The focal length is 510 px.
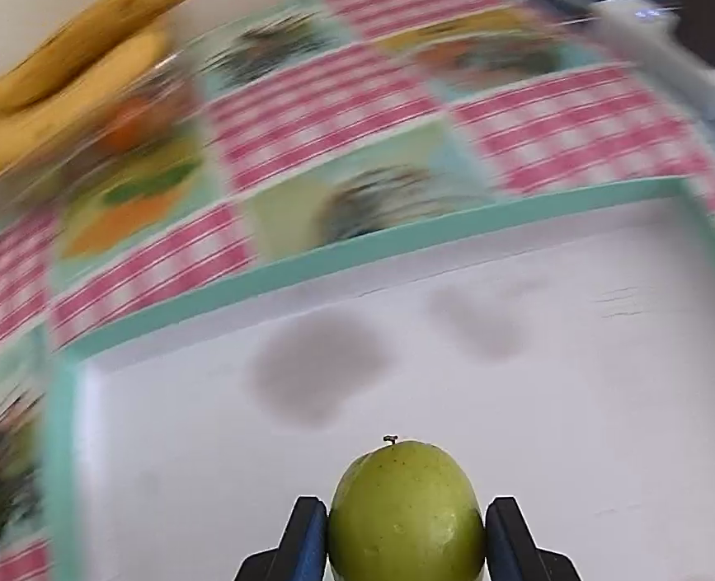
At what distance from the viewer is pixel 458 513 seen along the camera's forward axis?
0.325 ft

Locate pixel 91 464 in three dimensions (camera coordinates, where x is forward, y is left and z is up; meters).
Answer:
(0.201, 0.125, -0.074)

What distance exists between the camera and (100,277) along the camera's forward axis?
25.6 cm

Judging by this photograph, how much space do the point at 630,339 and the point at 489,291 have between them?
0.206 feet

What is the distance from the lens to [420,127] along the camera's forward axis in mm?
263

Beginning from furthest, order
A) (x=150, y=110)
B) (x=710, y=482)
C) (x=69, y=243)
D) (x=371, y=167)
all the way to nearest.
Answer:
(x=150, y=110) > (x=69, y=243) > (x=371, y=167) > (x=710, y=482)

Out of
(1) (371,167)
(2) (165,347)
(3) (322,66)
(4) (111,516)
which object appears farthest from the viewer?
(3) (322,66)

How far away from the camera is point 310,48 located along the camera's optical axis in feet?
1.158

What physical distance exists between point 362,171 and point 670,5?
1.149ft

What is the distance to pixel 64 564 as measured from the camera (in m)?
0.153

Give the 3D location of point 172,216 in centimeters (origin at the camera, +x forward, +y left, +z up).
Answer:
(26.6, 10.2, 4.4)

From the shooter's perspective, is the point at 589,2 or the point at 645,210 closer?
the point at 645,210

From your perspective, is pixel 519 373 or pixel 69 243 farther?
pixel 69 243

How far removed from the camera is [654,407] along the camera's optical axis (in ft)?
0.546

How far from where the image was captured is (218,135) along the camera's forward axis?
11.87 inches

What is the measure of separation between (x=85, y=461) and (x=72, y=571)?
58 mm

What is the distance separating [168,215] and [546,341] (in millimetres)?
206

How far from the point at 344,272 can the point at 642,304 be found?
0.128m

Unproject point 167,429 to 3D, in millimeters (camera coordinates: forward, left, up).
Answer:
(203, 83, -57)

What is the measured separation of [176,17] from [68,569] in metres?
0.343

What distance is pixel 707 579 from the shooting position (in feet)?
0.414

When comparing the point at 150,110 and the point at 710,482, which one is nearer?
the point at 710,482

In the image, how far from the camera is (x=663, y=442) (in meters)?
0.158
